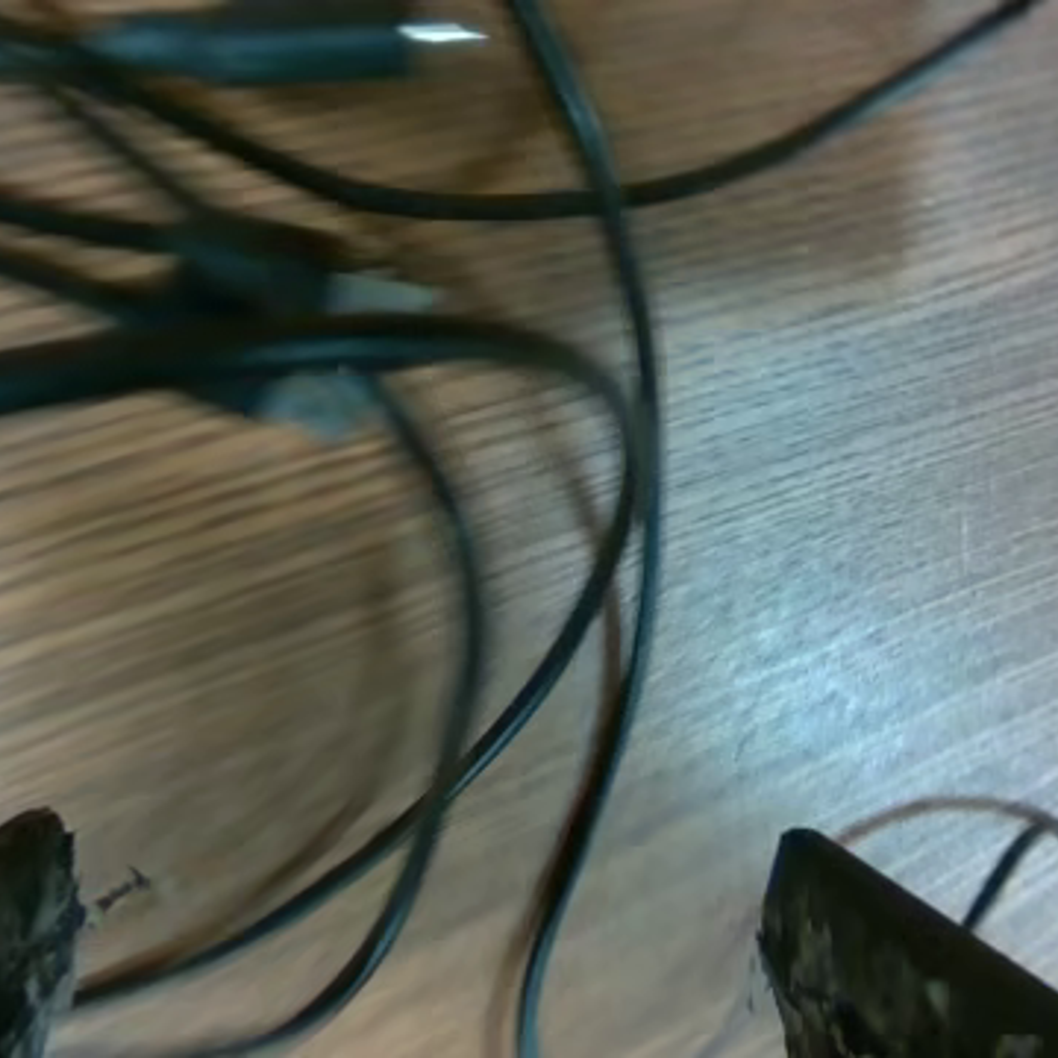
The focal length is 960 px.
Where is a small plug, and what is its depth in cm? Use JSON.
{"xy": [245, 42], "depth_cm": 11.7}
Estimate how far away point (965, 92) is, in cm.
16.4
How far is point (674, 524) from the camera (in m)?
0.16
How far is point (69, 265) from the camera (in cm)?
11.5
